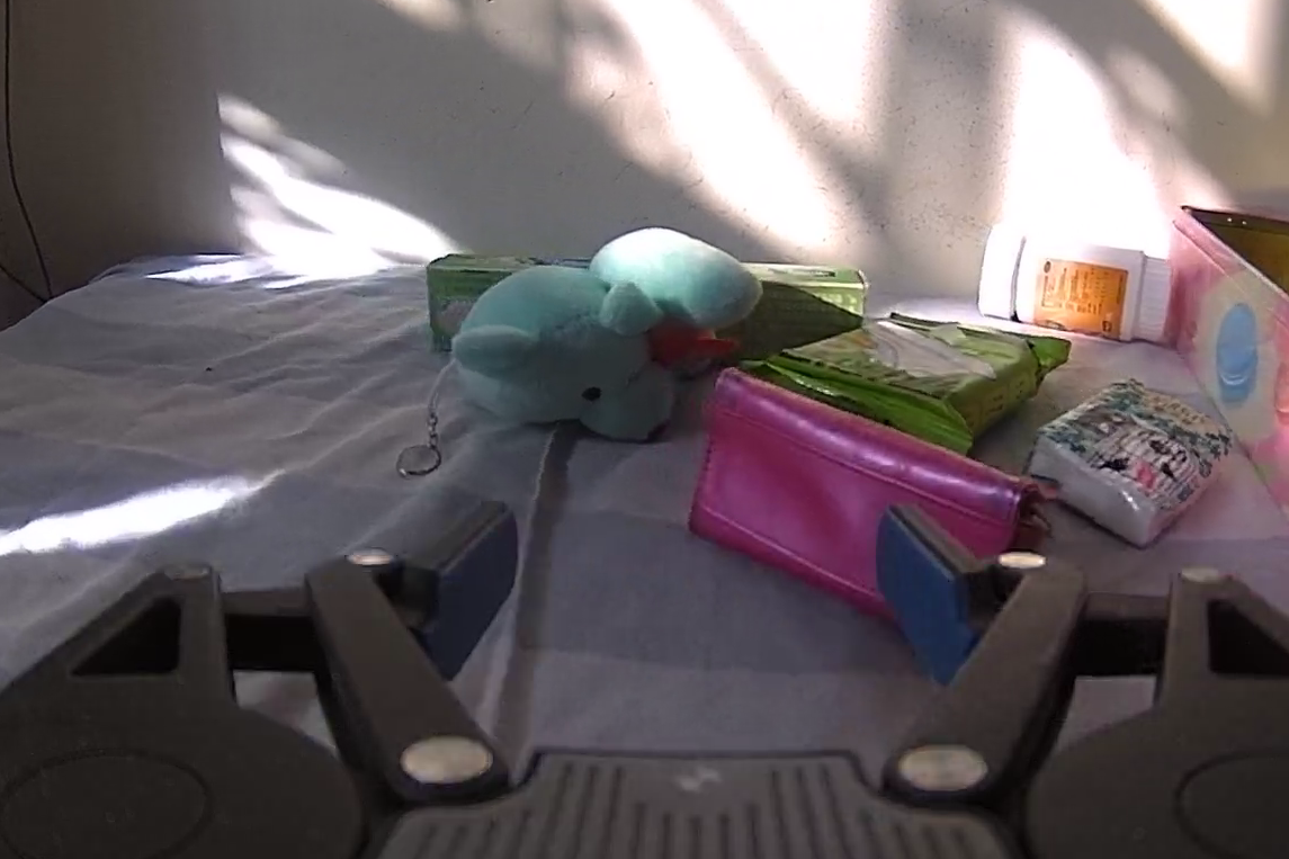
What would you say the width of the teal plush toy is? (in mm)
70 mm wide.

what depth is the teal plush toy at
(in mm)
The camera is 279 mm from the teal plush toy.

